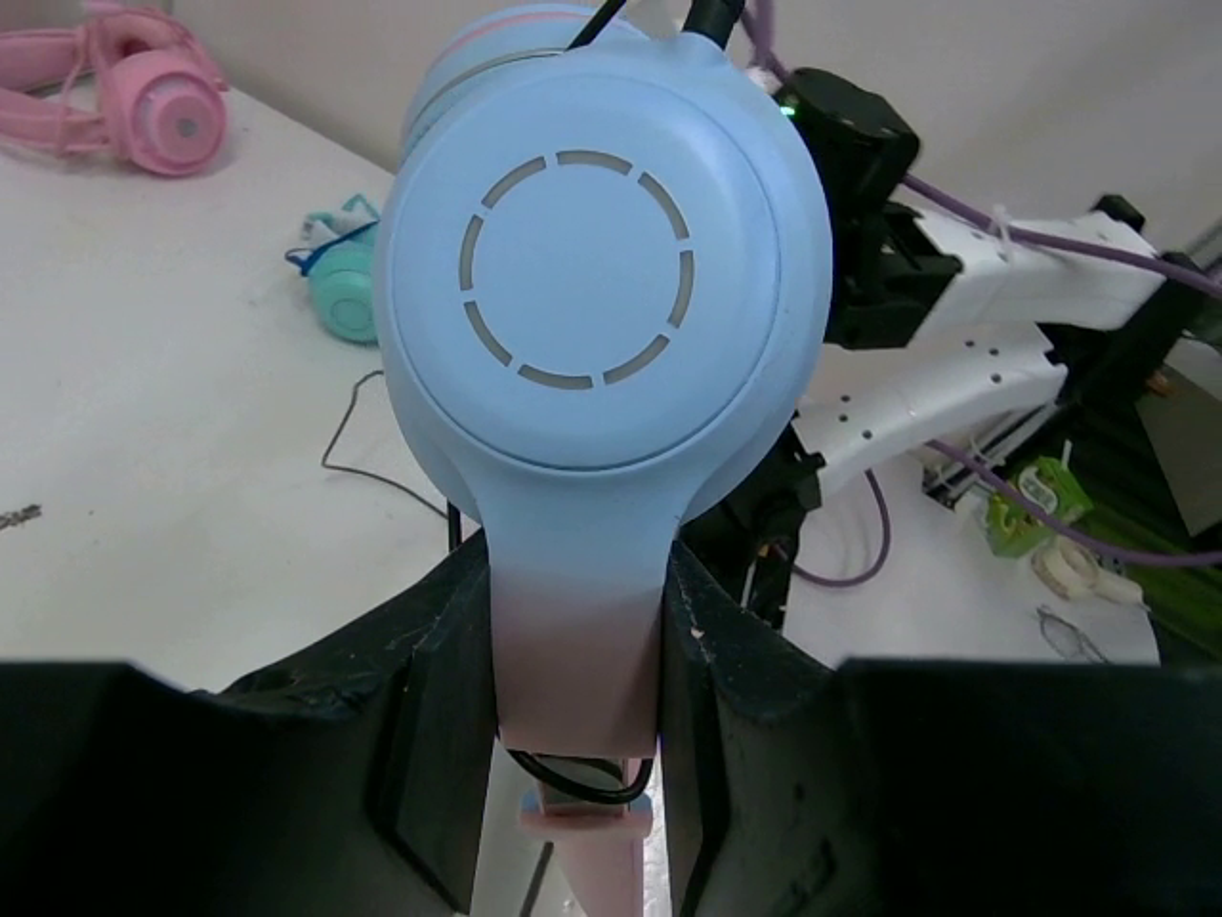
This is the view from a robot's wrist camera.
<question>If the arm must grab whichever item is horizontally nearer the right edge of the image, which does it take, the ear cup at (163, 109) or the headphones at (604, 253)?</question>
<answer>The headphones.</answer>
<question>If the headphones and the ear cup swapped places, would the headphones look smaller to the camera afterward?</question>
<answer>Yes.</answer>
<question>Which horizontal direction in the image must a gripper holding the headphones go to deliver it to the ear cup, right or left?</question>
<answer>Left.</answer>
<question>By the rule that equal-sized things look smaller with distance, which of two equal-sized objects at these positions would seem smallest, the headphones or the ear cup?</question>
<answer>The ear cup.</answer>
